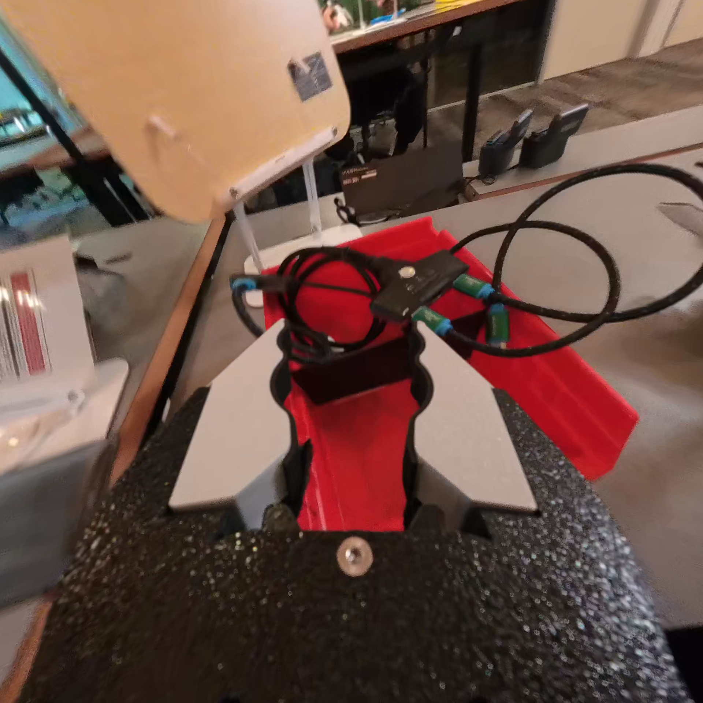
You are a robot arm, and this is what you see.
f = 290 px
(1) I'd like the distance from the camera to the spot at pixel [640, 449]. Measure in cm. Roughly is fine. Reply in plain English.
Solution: 25 centimetres, roughly.
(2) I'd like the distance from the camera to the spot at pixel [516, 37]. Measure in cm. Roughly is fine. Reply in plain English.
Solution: 296 centimetres, roughly.
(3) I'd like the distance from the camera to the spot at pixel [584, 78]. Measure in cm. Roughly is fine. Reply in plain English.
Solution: 300 centimetres, roughly.
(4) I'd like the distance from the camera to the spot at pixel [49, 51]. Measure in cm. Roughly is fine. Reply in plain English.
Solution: 24 centimetres, roughly.
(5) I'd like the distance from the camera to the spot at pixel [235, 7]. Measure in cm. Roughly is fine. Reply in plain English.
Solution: 33 centimetres, roughly.
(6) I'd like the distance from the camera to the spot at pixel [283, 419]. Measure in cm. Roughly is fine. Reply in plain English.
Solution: 8 centimetres, roughly.
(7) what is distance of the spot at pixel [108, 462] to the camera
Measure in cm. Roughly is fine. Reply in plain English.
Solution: 27 centimetres, roughly.
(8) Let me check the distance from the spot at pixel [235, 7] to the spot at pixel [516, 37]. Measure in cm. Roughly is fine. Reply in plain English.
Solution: Best guess: 422 centimetres.
